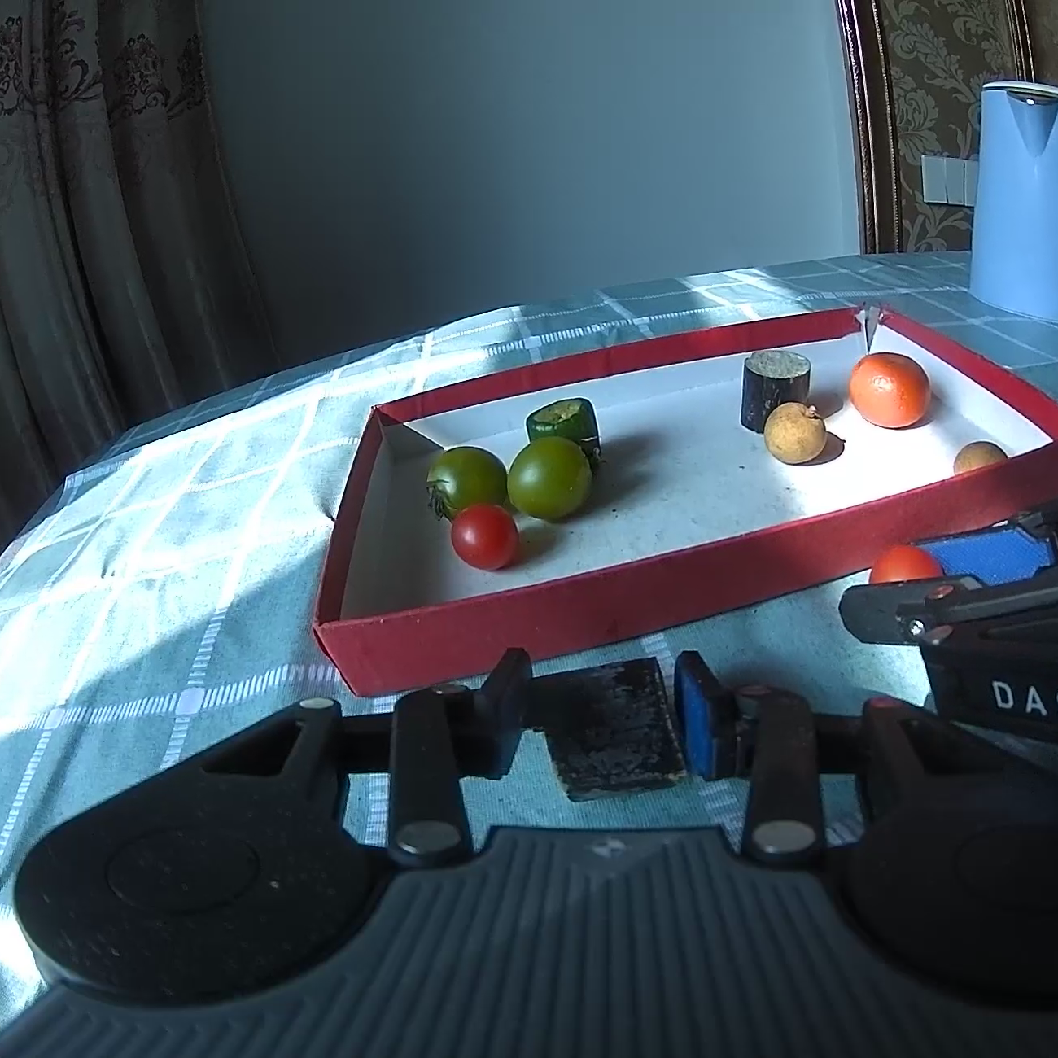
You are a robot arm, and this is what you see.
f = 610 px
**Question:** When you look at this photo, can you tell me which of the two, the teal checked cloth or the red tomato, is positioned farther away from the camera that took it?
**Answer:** teal checked cloth

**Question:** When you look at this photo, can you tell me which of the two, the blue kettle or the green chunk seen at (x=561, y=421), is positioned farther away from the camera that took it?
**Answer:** blue kettle

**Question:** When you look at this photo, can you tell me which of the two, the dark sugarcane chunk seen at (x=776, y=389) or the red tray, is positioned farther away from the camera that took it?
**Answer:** dark sugarcane chunk

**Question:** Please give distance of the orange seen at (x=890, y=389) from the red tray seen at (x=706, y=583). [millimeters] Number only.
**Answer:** 163

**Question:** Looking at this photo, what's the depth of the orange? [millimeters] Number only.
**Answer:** 272

